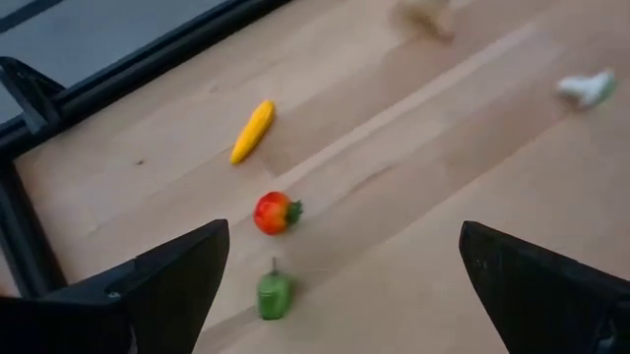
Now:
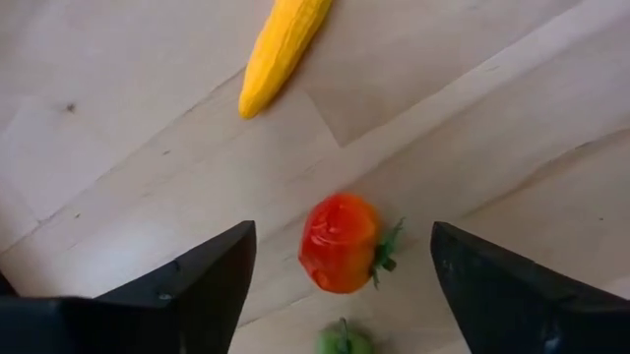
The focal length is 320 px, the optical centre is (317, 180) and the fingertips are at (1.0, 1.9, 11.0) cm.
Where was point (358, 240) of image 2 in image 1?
[280, 205]
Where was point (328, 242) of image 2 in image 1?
[268, 205]
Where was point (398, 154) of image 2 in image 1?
[298, 182]
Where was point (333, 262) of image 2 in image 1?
[270, 213]
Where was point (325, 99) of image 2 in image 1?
[267, 158]
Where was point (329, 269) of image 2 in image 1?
[268, 217]
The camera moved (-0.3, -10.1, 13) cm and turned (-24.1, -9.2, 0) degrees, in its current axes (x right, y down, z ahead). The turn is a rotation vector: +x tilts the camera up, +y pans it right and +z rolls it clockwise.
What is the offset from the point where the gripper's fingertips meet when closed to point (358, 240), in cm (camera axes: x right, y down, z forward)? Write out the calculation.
Match in image 1: (280, 205)
Lens distortion: small
With the camera's turn undone = (280, 205) rotated by (24.1, 9.2, 0) degrees = (332, 66)
Disparity in y = 66 - 240 = -174 px
Pixels from centre = 66 - 180 = -114 px
Depth = (focal length * move down - pixels from centre * move ahead) / disparity = (320 * (-10.1) - (-114) * 13) / (-174) = (-3232 - (-1482)) / (-174) = -1750 / (-174) = 10.1 cm
Right of the camera = (x - centre x) * depth / focal length = (358 - 317) * 10.1 / 320 = 1.3 cm
Down from the camera = (y - centre y) * depth / focal length = (240 - 180) * 10.1 / 320 = 1.9 cm
Offset = (right, down, depth) - fingertips = (1.3, 1.9, 10.1) - (1.0, 1.9, 11.0) = (0.3, 0.0, -0.9) cm
Between the fingers? yes
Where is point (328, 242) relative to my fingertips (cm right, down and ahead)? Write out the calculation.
Match in image 1: (268, 205)
Lens distortion: small
With the camera's turn undone = (268, 205) rotated by (24.1, 9.2, 0) degrees = (319, 66)
Disparity in y = 66 - 242 = -176 px
Pixels from centre = 66 - 180 = -114 px
Depth = (focal length * move down - pixels from centre * move ahead) / disparity = (320 * (-10.1) - (-114) * 13) / (-176) = (-3232 - (-1482)) / (-176) = -1750 / (-176) = 9.9 cm
Right of the camera = (x - centre x) * depth / focal length = (328 - 317) * 9.9 / 320 = 0.3 cm
Down from the camera = (y - centre y) * depth / focal length = (242 - 180) * 9.9 / 320 = 1.9 cm
Offset = (right, down, depth) - fingertips = (0.3, 1.9, 9.9) - (1.0, 1.9, 11.0) = (-0.7, 0.0, -1.1) cm
Between the fingers? yes
